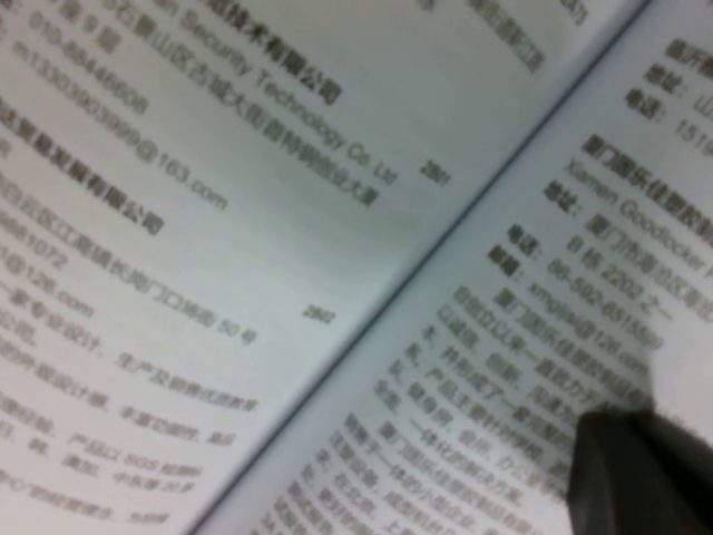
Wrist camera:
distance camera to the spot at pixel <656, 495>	9 centimetres
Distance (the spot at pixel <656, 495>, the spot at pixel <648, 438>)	2 centimetres
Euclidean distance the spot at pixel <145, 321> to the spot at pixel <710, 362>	10 centimetres
